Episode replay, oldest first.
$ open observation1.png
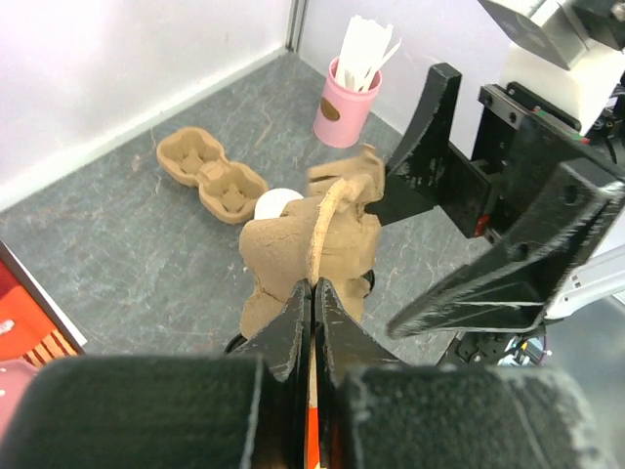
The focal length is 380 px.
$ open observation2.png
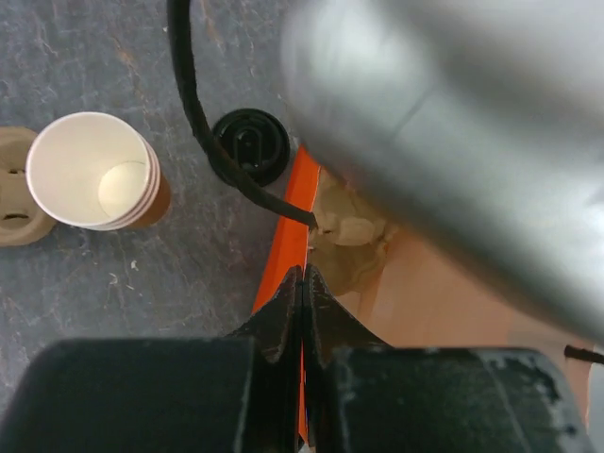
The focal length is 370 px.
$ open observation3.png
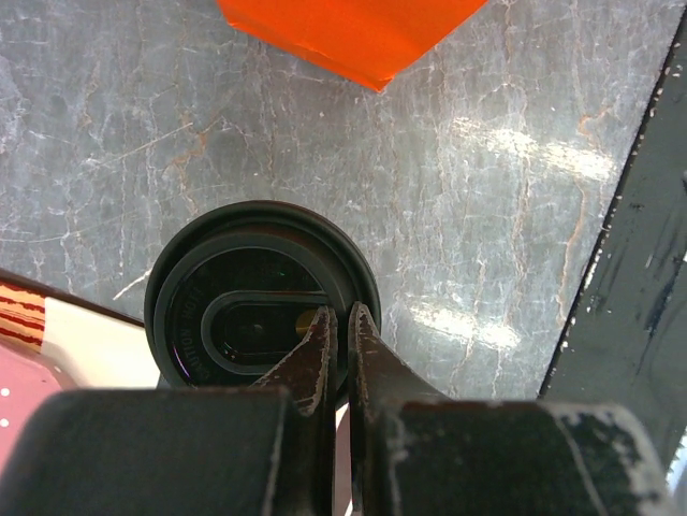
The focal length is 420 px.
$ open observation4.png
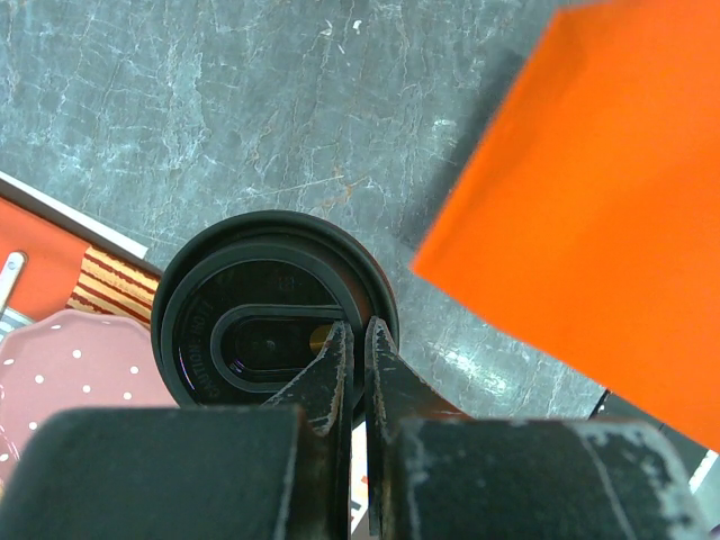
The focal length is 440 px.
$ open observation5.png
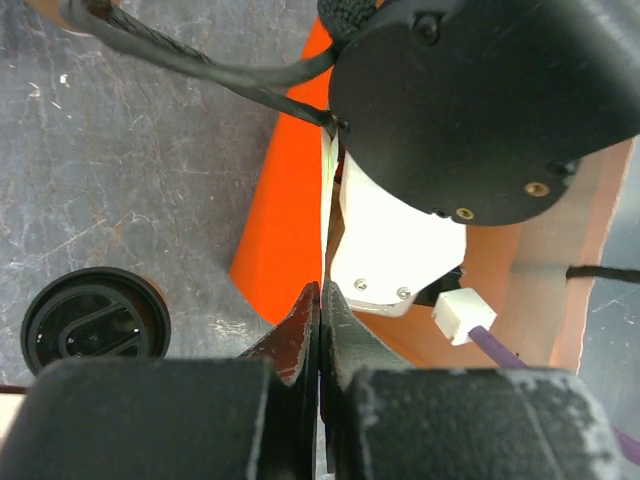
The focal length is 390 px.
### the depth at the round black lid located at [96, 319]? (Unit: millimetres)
approx. 247 mm

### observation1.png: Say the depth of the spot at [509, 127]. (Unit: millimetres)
approx. 215 mm

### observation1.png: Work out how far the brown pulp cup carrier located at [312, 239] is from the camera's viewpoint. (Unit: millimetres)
approx. 140 mm

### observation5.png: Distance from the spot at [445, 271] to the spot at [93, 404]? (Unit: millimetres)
approx. 146 mm

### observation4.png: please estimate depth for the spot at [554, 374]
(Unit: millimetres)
approx. 404 mm

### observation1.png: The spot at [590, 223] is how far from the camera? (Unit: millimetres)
approx. 153 mm

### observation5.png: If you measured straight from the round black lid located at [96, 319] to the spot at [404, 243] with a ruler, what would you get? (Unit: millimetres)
approx. 206 mm

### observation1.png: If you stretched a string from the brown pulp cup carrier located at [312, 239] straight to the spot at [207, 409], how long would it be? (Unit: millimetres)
approx. 110 mm

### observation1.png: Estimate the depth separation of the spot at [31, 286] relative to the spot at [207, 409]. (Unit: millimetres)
approx. 545 mm

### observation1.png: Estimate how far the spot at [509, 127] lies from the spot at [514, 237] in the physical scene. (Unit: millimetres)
approx. 78 mm

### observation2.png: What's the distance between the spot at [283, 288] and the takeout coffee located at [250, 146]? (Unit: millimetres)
approx. 301 mm

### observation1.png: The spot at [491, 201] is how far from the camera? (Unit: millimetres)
approx. 232 mm

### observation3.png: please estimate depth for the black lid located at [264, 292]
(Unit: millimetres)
approx. 144 mm

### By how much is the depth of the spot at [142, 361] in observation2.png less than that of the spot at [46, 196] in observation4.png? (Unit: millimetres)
336 mm

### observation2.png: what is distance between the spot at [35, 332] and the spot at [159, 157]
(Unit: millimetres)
approx. 214 mm

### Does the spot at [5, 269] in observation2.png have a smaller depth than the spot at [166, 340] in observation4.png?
no

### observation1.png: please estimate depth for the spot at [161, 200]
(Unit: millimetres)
approx. 691 mm

